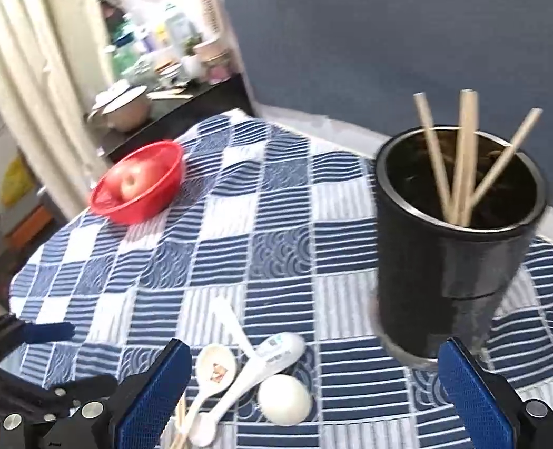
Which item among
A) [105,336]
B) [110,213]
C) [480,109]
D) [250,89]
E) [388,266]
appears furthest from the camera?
[250,89]

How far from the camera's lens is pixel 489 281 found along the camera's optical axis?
14.5 cm

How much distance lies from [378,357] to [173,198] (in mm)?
382

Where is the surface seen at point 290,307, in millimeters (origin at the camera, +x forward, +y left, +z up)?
(310, -14, -81)

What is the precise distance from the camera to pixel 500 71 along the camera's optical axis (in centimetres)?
25.9

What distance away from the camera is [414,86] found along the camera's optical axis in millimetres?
372

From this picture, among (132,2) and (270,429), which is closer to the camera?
(270,429)

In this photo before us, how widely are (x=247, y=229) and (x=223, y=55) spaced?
18.28 inches

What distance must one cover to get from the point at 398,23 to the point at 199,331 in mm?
425

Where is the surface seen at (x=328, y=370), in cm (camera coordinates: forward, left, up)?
(25.5, -4.3, -12.4)

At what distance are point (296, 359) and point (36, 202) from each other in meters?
2.450

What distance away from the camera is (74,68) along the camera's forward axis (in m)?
0.908

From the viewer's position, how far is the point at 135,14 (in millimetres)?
866

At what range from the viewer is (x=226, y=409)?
9.56 inches

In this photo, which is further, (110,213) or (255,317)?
(110,213)

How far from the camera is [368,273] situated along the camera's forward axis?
314mm

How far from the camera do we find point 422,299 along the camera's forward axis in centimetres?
17.7

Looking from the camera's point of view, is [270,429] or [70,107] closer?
[270,429]

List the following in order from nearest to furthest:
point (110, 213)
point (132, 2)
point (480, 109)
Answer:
point (480, 109) < point (110, 213) < point (132, 2)

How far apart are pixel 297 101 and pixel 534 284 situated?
1.671 feet

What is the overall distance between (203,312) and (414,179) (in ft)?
0.813

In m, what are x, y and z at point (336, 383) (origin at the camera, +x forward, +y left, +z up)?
(0.244, -0.048, -0.133)

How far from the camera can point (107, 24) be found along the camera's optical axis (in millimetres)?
930
